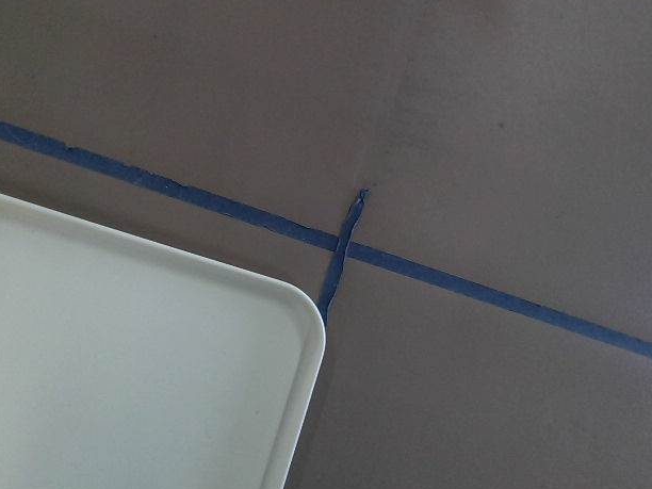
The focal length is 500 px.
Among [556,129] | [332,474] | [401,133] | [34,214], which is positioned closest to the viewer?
[34,214]

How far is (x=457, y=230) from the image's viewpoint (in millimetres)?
319

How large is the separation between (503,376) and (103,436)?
242mm

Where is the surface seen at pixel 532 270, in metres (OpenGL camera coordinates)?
(0.135, -0.017, -0.327)

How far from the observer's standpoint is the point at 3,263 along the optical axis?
0.868 ft

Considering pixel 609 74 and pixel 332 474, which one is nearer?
pixel 332 474

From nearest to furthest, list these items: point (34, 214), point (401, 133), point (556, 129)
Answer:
point (34, 214) → point (401, 133) → point (556, 129)

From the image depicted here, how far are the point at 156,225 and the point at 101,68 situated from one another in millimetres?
95

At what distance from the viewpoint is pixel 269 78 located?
301mm

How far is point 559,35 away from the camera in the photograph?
34.1 centimetres

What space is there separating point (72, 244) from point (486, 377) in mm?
260

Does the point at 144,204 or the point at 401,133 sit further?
the point at 401,133

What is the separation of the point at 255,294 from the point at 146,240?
0.068m

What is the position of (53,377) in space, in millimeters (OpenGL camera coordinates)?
(-148, -72, -266)

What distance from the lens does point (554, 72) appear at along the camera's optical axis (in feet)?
1.112

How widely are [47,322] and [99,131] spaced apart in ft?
0.360

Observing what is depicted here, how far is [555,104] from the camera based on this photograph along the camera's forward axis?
33.7 centimetres

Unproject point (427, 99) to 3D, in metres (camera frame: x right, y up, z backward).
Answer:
(0.065, 0.093, -0.320)

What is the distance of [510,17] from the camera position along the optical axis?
33.5 centimetres

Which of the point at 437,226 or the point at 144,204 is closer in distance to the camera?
the point at 144,204

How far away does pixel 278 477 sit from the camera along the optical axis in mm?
283

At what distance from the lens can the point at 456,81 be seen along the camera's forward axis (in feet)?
1.064

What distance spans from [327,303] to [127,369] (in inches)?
4.70
